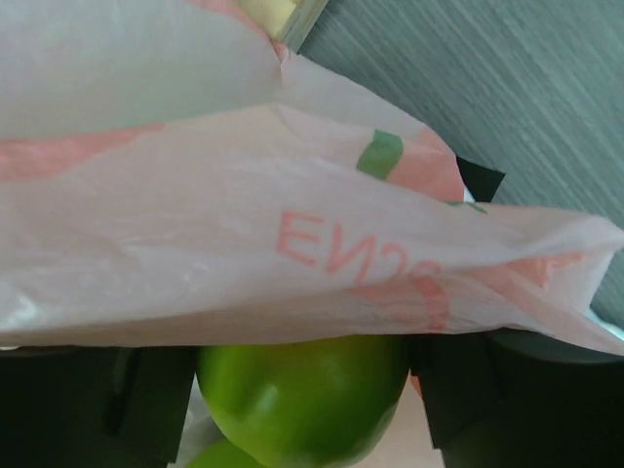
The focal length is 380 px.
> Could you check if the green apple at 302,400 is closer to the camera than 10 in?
yes
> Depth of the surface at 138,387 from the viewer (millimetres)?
88
